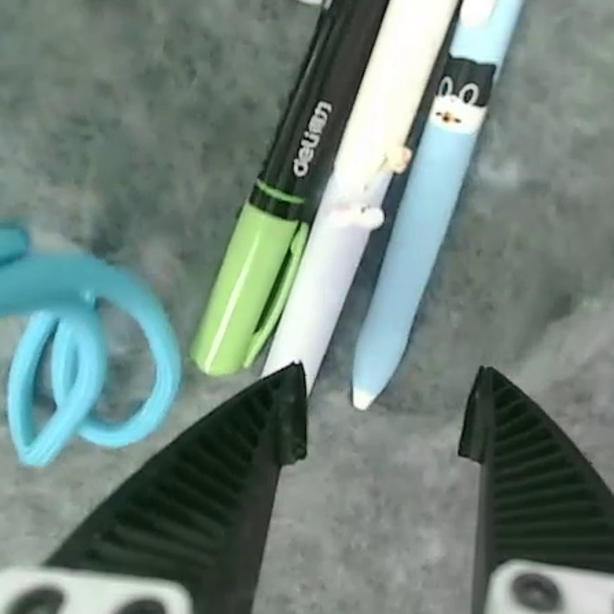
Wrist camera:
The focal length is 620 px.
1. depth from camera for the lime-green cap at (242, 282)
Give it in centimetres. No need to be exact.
13 cm
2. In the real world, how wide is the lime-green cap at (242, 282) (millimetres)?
15 mm
